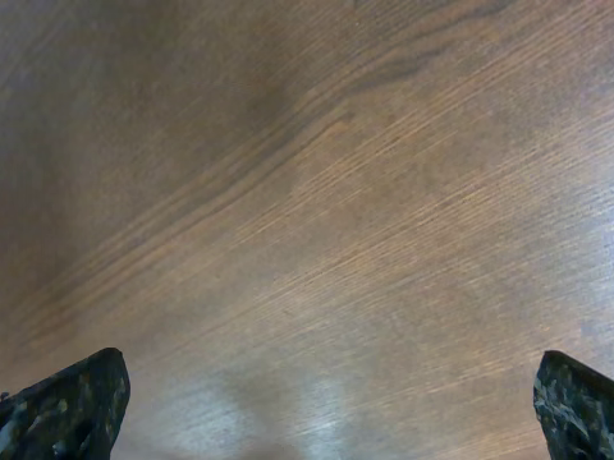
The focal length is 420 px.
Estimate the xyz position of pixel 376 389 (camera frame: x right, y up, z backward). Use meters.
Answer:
(0.050, -0.113, -0.292)

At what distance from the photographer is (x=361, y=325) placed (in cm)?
28.1

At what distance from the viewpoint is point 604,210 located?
0.21 meters

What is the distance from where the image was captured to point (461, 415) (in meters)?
0.27

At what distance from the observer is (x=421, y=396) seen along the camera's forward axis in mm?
281

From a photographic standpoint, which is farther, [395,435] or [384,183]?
[395,435]

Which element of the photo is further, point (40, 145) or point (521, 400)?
point (40, 145)

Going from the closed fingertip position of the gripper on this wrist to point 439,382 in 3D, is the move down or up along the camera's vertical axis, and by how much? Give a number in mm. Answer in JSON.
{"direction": "down", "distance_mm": 68}

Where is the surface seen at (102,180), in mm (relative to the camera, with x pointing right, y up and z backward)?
(-156, 38, -326)

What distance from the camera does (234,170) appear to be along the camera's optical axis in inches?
11.13

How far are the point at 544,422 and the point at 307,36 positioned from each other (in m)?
0.22

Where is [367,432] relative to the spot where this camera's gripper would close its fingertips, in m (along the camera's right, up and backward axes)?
(0.040, -0.116, -0.211)

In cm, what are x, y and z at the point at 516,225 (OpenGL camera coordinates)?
(11.8, 0.3, -22.7)

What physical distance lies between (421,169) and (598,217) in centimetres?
9.7

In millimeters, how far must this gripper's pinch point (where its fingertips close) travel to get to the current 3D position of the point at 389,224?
170

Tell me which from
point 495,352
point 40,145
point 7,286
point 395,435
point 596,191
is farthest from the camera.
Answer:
point 7,286

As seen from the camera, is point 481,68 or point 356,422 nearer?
point 481,68

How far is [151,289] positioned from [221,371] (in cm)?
8.7

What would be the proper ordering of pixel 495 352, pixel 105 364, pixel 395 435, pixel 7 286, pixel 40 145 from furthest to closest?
pixel 7 286, pixel 40 145, pixel 395 435, pixel 495 352, pixel 105 364

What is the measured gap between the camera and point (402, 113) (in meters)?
0.23

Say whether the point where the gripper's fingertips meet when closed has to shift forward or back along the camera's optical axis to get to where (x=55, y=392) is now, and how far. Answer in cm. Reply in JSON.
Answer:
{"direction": "back", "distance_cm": 2.0}

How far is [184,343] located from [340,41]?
0.26 metres

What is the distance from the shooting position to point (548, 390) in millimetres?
88

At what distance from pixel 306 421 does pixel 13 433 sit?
11.29 inches

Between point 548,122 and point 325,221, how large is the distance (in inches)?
5.45

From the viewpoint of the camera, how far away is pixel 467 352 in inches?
10.21

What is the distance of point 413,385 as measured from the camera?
11.03 inches
